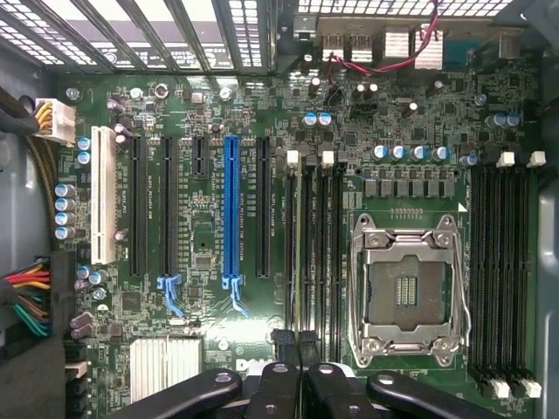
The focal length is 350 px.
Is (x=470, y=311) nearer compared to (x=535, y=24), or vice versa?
(x=535, y=24)

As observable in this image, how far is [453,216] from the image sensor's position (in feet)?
0.757

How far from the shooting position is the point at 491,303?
0.750 ft

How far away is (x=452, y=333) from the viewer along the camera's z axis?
22.8 centimetres

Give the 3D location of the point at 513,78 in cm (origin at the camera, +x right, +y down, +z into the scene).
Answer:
(15.9, -9.2, 23.1)

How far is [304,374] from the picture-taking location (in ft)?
0.335

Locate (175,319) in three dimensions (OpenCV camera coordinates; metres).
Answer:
(-0.069, 0.071, 0.228)

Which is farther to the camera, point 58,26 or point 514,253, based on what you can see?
point 514,253

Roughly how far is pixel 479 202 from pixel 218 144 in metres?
0.178

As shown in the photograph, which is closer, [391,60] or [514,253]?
[391,60]

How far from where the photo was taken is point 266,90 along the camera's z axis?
0.746 ft

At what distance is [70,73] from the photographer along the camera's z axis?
224 millimetres

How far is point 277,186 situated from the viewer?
0.748 feet

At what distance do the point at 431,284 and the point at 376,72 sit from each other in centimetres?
14.5

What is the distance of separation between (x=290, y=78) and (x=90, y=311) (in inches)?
8.04

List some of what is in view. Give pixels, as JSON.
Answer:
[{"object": "ram", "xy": [298, 253]}]

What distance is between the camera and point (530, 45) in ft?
0.733

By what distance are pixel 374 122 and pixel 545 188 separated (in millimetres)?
124
